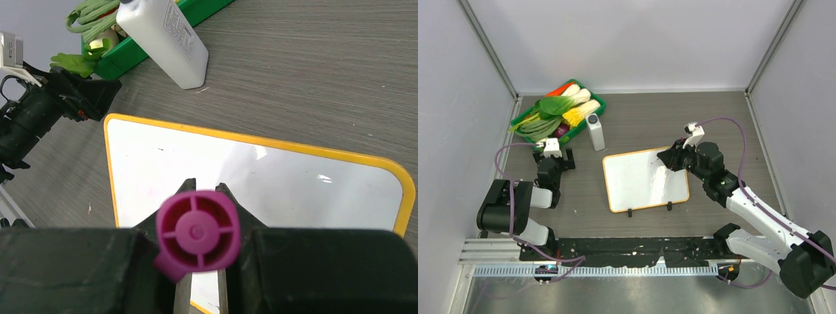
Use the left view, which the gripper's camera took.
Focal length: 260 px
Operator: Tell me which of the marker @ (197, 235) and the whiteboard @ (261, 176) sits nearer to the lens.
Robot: marker
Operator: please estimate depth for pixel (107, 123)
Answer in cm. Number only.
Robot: 29.6
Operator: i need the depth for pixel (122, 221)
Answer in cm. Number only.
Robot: 32.4
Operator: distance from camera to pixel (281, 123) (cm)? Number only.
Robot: 34.4
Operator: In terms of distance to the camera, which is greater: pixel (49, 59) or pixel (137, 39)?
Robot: pixel (49, 59)
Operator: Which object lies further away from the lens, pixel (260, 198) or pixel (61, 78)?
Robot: pixel (61, 78)
